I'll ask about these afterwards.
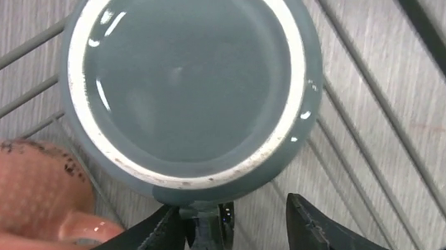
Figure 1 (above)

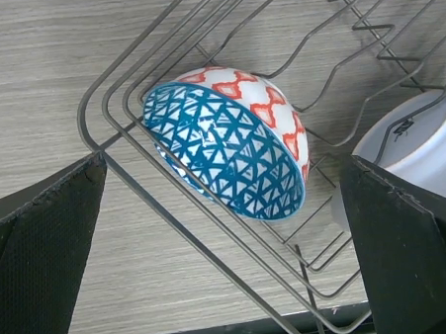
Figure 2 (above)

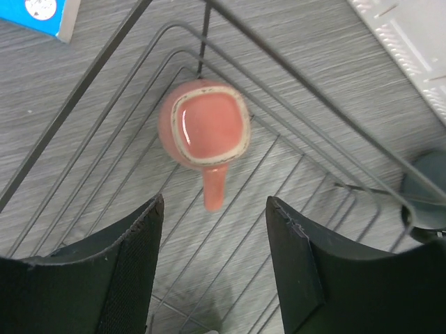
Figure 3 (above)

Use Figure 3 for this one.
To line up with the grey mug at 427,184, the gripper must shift right.
